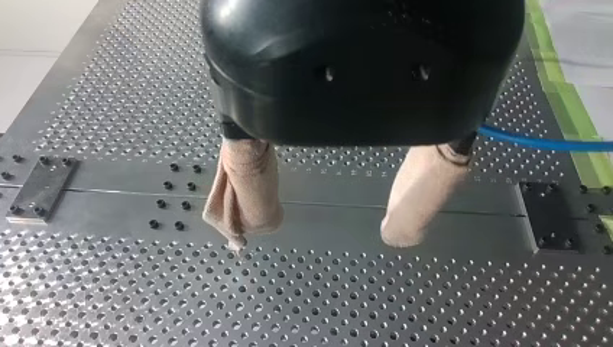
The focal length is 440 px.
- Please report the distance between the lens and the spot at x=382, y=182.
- 23 inches
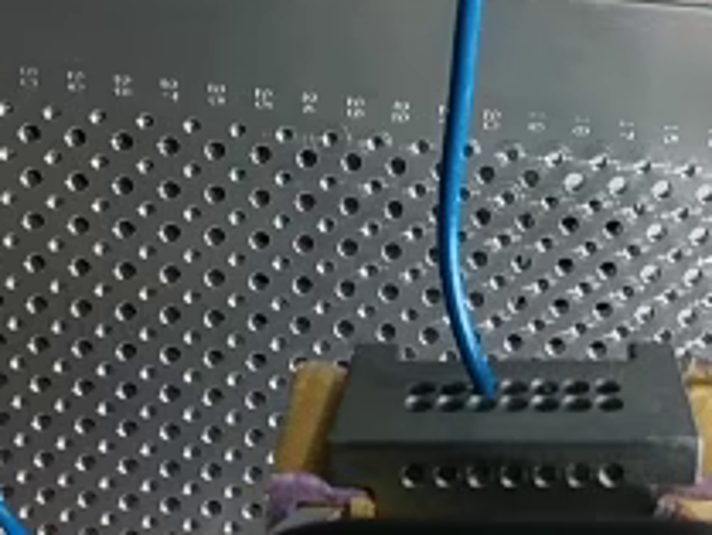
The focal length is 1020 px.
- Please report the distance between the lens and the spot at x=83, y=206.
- 19 inches
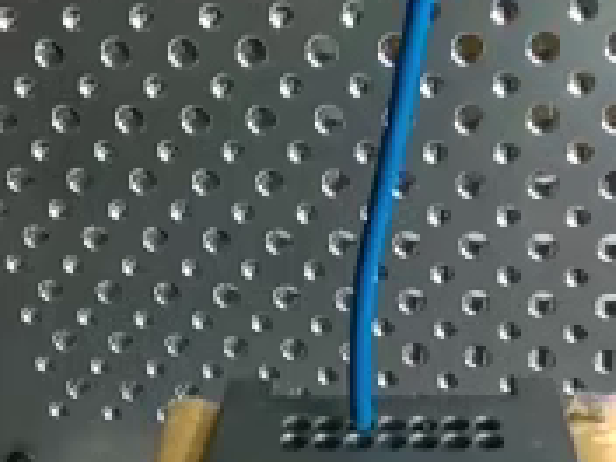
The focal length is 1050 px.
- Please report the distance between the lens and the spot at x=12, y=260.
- 14 inches
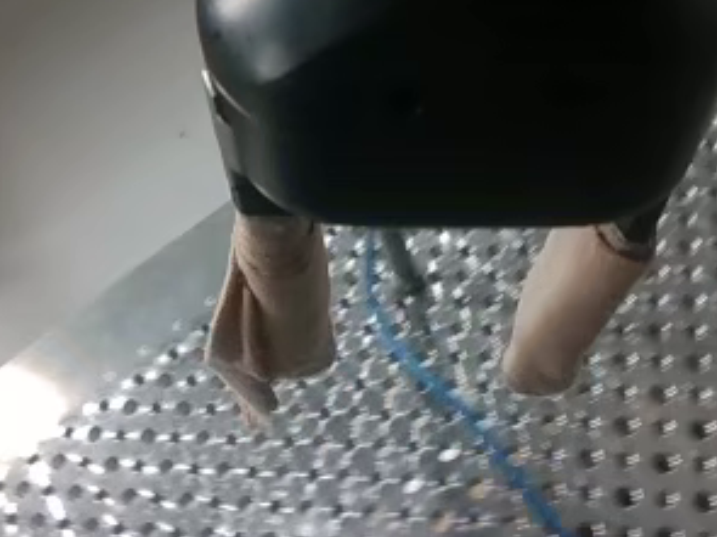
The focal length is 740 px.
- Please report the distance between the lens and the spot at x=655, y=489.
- 11 inches
